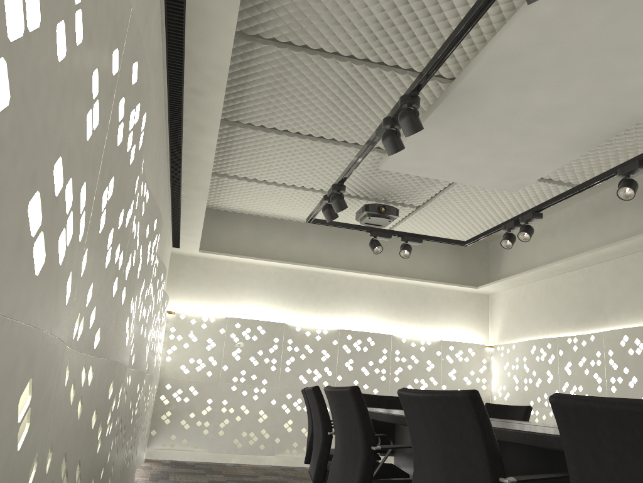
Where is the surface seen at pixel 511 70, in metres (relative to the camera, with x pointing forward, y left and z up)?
(2.46, -0.84, 0.75)

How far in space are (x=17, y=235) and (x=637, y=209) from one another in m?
4.96

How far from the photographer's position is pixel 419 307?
6.39m

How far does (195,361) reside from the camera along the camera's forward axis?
550cm

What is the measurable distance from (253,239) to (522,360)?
3.08m

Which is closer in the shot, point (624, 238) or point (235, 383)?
point (624, 238)

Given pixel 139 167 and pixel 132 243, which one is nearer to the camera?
pixel 139 167

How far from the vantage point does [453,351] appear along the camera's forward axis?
6198 mm

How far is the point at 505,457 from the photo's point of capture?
2148mm

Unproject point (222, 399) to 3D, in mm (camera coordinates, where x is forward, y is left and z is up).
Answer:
(5490, 975, -1557)

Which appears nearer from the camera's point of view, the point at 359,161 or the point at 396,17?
the point at 396,17

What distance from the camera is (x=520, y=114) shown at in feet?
9.25

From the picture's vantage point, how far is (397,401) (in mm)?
4396

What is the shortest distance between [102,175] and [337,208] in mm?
2684

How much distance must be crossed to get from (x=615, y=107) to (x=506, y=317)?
389cm

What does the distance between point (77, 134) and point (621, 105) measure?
2636 millimetres

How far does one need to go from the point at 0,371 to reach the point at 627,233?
5001 millimetres

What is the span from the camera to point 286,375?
5.69m

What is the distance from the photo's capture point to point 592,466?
1145 mm

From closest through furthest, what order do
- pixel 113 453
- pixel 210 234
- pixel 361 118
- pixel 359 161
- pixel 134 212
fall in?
pixel 134 212, pixel 113 453, pixel 359 161, pixel 361 118, pixel 210 234

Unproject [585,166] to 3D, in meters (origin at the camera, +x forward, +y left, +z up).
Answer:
(4.12, -1.96, 0.56)

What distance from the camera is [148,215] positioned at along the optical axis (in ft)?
6.94

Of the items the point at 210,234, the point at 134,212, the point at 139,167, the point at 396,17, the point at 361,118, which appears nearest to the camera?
the point at 139,167
